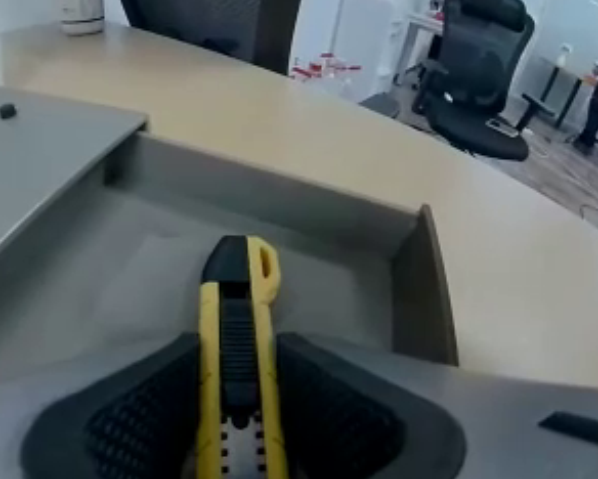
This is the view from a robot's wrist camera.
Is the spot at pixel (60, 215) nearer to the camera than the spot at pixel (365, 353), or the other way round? the spot at pixel (365, 353)
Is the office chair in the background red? No, it's black.
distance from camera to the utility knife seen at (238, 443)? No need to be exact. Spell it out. nine centimetres
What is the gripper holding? It is holding a yellow and black utility knife.
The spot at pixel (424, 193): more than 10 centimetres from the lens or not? yes
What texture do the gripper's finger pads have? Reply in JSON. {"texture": "bumpy grid"}
